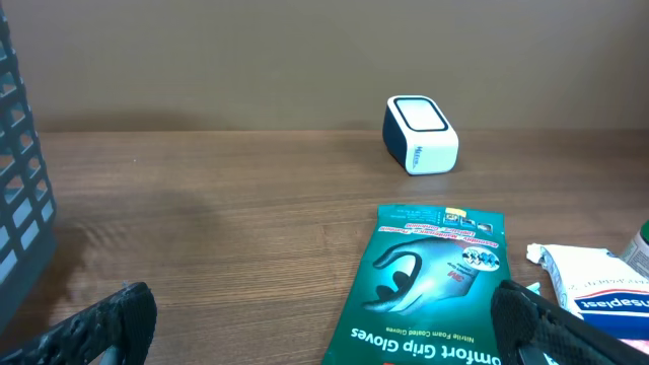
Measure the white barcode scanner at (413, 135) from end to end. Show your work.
Real size ≈ 12.0 cm
Edge pixels: (382, 135), (456, 135)
Size in pixels = 456 - 382 = 74 px
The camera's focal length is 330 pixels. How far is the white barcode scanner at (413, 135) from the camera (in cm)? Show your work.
Depth = focal length · real size / size in pixels = 330 · 12.0 / 74 = 53.5 cm
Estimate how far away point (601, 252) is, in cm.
32.8
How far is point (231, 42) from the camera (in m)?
0.527
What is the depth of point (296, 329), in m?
0.275
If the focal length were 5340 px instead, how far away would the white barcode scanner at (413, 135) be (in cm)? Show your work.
Depth = focal length · real size / size in pixels = 5340 · 12.0 / 74 = 865.9 cm
